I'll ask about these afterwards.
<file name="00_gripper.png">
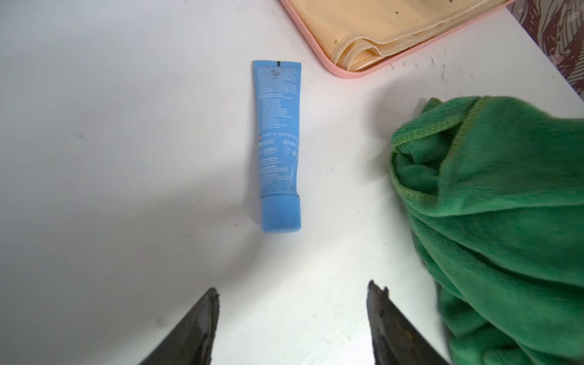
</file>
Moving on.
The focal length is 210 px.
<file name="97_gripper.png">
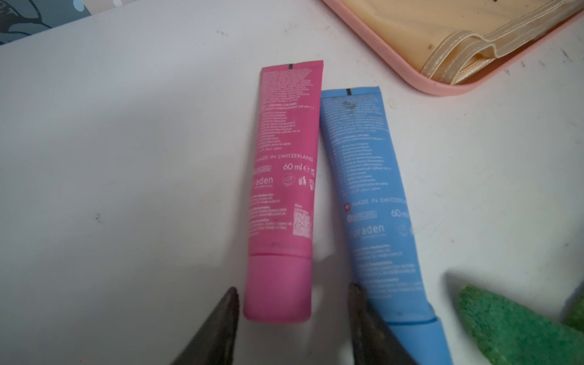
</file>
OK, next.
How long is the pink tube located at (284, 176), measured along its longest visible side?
It's 5.8 inches long.
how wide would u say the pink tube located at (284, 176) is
1.2 inches
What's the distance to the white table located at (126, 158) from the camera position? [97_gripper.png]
Its depth is about 5.1 inches.
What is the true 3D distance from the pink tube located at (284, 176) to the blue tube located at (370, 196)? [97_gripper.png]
~1.7 inches
